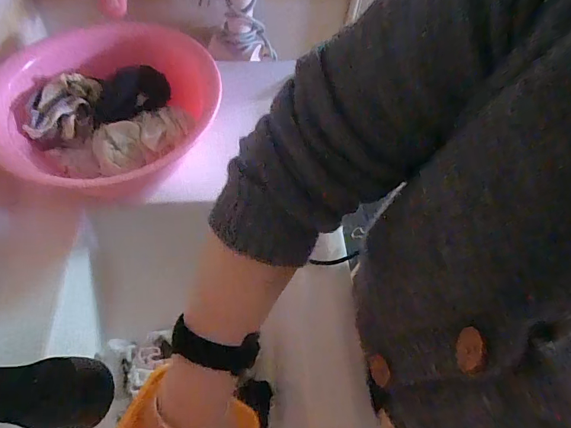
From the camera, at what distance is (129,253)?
535 millimetres

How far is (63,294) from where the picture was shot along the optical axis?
49.8 centimetres

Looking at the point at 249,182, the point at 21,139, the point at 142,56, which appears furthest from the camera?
the point at 142,56

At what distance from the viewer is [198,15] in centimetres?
69.8

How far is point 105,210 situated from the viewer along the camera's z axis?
50.8 cm

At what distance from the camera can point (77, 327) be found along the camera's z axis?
503 mm

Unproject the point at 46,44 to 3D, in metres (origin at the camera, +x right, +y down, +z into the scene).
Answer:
(-0.338, -0.239, 0.543)

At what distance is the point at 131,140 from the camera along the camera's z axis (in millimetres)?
514

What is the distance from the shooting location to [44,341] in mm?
479

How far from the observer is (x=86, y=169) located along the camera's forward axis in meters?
0.520

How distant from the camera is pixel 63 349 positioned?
19.25 inches

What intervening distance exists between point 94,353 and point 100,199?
7.96 inches

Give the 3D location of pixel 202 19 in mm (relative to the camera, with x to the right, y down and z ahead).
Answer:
(-152, -350, 710)

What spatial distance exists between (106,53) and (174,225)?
26.2 cm

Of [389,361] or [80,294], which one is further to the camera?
[80,294]

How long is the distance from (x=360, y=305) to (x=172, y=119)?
13.58 inches

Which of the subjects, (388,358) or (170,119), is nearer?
(388,358)

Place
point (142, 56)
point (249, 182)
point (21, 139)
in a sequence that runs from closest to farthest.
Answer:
1. point (249, 182)
2. point (21, 139)
3. point (142, 56)

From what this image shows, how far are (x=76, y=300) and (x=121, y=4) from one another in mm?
441

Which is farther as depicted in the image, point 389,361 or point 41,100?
point 41,100

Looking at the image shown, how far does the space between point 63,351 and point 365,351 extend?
15.11 inches

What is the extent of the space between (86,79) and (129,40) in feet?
0.261

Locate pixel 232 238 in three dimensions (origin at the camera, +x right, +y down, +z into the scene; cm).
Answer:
(-3.9, 1.7, 28.6)
